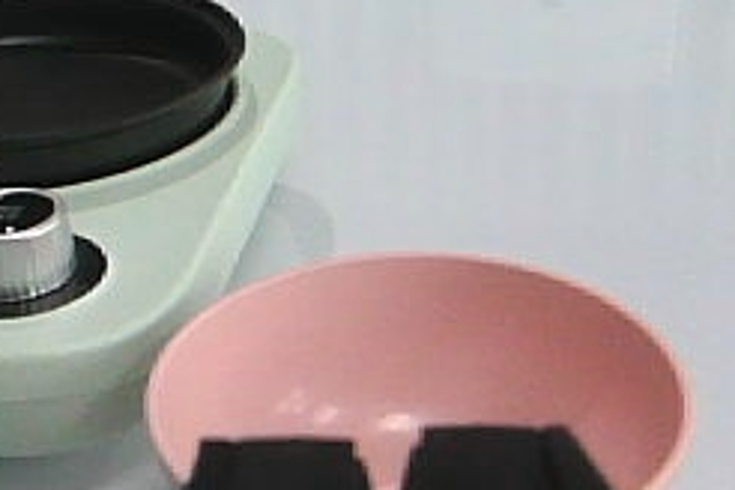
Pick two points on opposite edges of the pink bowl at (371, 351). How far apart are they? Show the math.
Real span ~ 13.1 cm
Edge pixels: (147, 389), (685, 389)
Span in pixels = 685 - 147 = 538 px
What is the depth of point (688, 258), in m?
0.54
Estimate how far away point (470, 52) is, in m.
0.74
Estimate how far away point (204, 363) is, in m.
0.38
